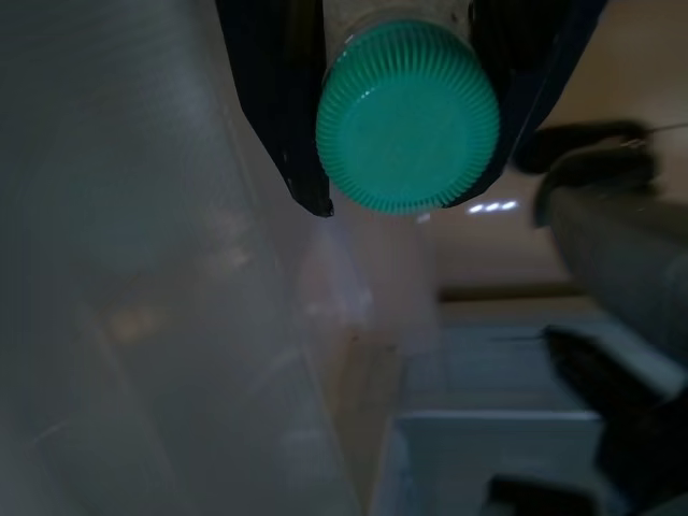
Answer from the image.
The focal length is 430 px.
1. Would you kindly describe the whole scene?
At the top, two dark gripper fingers hold something with a round, ribbed green cap. The left side is a hazy grey surface, and blurry dark and grey shapes that look like mechanical parts are on the right. A pale, bin-like shape is below them, and the background is dim and out of focus.
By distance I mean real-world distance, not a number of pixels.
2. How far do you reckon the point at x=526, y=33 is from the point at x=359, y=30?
Close to 3 centimeters.
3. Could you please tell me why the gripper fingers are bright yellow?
The gripper fingers are actually dark, close to black, rather than bright yellow.
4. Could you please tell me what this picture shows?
It shows a round green object with a ribbed edge, like a bottle cap, held between two dark gripper jaws above a dim, blurry background.
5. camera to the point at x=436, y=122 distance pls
It's 7 centimeters away.
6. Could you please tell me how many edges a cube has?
A cube has twelve edges.
